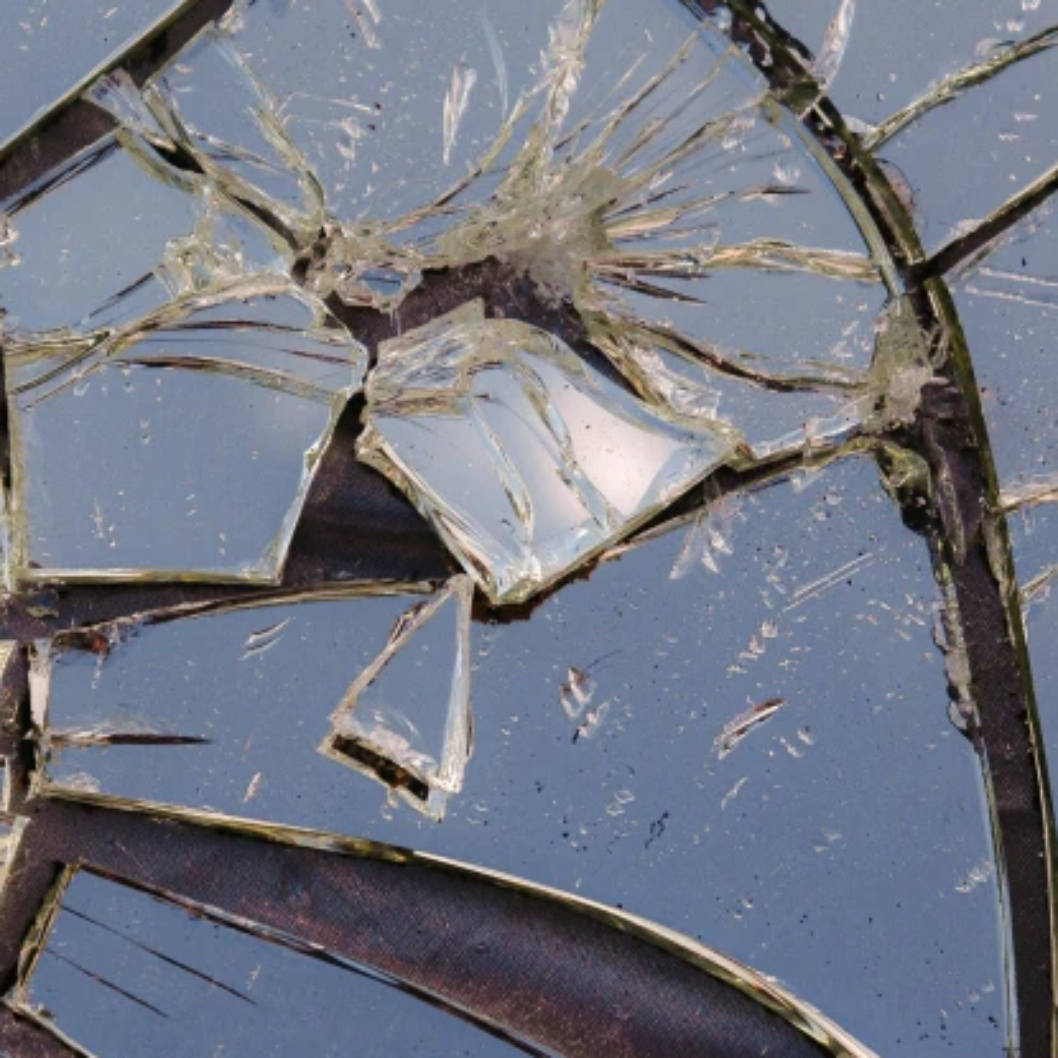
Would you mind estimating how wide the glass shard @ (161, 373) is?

3.7 cm

